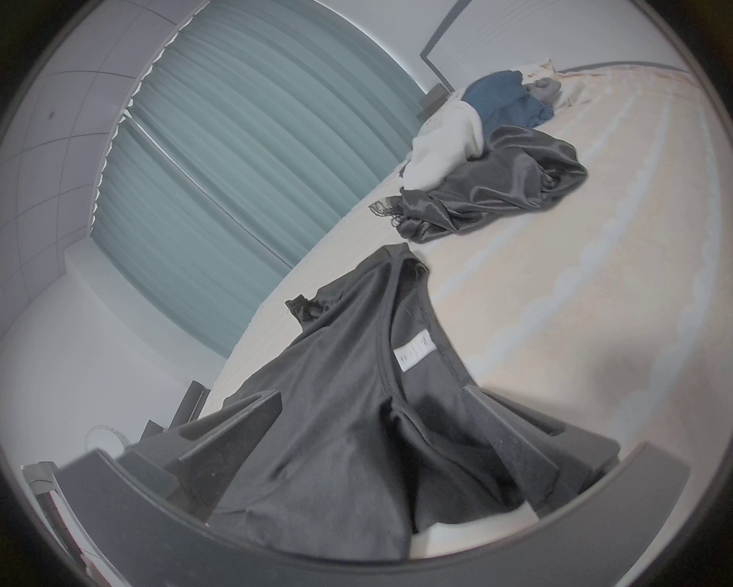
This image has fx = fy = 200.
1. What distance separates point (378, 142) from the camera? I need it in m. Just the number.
1.201
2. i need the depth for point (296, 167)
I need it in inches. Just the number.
48.6
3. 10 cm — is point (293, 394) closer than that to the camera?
nope
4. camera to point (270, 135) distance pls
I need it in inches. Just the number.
42.9
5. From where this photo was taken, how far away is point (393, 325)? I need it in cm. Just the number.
17.3
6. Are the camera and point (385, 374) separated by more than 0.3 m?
nope
